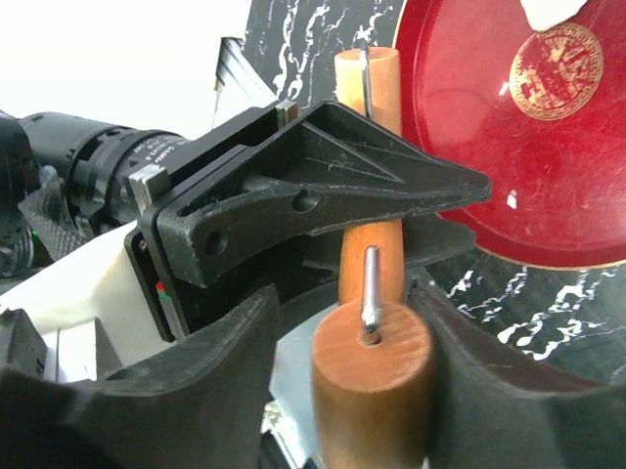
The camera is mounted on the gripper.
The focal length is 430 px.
Query: Which object has the greater depth, point <497, 295> or point <209, 278>? Answer in JSON.
Result: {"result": "point <497, 295>"}
Query: closer to camera: point <576, 100> or point <535, 355>? Answer in JSON.
Result: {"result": "point <576, 100>"}
Query: What's the distance to point <95, 250> from the camera position, in inches? Answer in JSON.
Result: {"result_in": 5.4}
Query: Camera-to-point <394, 428> range, in inches? Answer in JSON.
Result: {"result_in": 3.7}
Query: How much distance separates the camera from point <381, 62>, in inches? Answer in JSON.
Result: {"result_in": 7.4}
Query: Checking: how far is point <497, 295> from point <381, 62>, in inches? Answer in JSON.
Result: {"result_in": 11.2}
